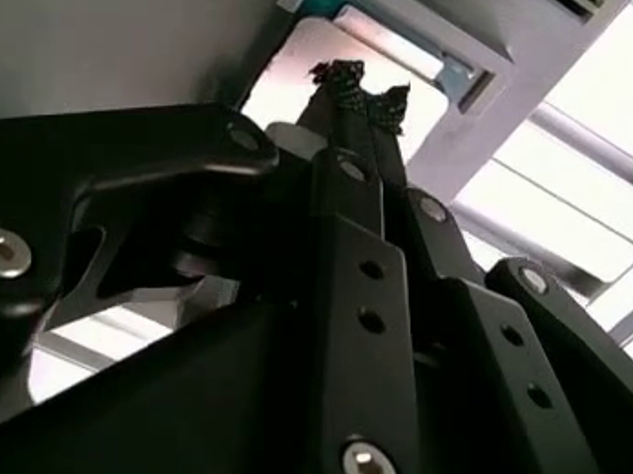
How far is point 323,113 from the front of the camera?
0.501 ft

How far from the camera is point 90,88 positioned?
18.8 centimetres

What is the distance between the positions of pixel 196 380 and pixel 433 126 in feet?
0.441

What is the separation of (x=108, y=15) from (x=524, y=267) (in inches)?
4.65

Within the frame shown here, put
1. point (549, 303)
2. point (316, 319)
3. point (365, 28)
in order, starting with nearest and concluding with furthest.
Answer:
1. point (316, 319)
2. point (549, 303)
3. point (365, 28)

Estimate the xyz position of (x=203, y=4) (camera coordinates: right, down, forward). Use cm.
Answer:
(-2.8, -5.8, 17.4)

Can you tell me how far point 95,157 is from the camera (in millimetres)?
94

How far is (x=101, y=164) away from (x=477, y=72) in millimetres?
110

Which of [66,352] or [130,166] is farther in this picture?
[66,352]

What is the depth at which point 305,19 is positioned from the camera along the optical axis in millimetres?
162

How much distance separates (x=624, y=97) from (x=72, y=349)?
7.79 inches

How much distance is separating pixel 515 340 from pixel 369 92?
0.298 feet

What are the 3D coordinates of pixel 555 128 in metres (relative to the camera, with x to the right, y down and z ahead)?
(0.067, -0.031, 0.205)

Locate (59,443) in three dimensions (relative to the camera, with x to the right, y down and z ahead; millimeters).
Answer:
(-22, 17, 62)

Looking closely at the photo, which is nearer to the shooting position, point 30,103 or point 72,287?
point 72,287

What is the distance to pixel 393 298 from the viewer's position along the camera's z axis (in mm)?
91

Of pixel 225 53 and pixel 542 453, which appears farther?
pixel 225 53

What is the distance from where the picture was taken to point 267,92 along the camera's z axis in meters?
0.173

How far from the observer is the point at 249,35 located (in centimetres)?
17.9

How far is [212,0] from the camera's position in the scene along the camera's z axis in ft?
0.570

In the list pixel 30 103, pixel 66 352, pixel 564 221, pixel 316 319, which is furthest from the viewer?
pixel 66 352

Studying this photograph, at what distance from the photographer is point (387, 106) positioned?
159 millimetres
